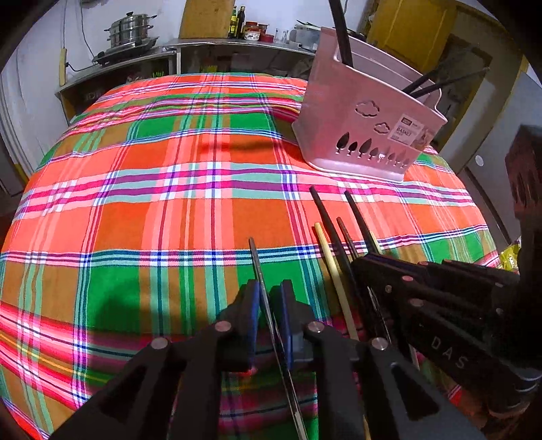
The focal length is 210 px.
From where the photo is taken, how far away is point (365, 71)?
0.456 feet

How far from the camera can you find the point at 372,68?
5.37 inches

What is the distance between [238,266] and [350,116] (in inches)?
6.06

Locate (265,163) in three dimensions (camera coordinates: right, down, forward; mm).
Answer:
(-2, -63, 183)

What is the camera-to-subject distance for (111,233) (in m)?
0.120

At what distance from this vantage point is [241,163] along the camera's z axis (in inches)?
6.99

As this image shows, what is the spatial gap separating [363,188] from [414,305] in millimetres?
151

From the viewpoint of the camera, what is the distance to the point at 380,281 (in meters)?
0.113

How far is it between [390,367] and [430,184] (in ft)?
0.997

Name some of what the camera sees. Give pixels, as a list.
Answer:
- counter [216, 41]
- white wall [40, 37]
- steel steamer pot [130, 28]

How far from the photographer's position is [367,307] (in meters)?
0.127

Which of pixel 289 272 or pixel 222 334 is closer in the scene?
pixel 222 334

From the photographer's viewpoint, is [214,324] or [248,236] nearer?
[214,324]

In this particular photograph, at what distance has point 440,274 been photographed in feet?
0.334

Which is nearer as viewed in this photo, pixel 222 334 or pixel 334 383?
pixel 334 383

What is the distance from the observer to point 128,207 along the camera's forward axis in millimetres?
134

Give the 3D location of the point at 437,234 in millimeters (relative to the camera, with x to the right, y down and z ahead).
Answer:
(200, 2, 185)

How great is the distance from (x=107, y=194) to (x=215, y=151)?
4.24 inches
